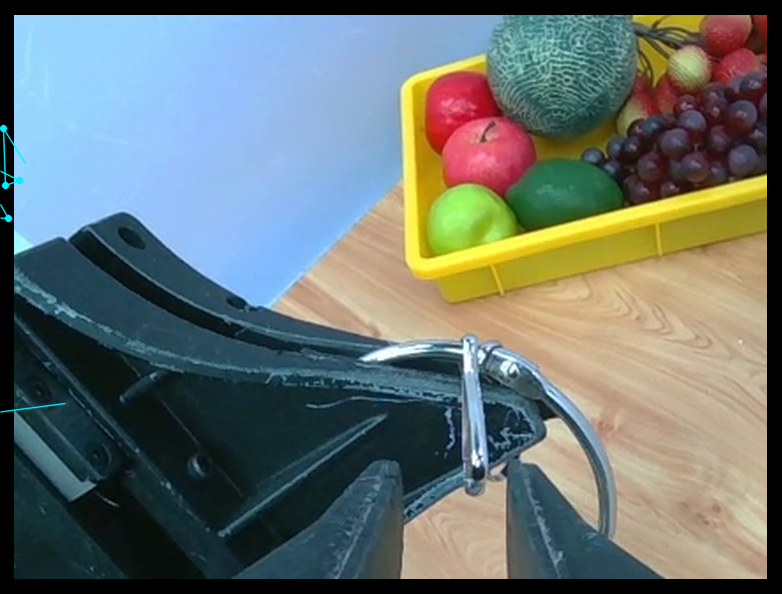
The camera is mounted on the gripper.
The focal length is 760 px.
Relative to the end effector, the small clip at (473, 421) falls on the right.
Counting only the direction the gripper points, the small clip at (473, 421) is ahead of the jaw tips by 2 centimetres.
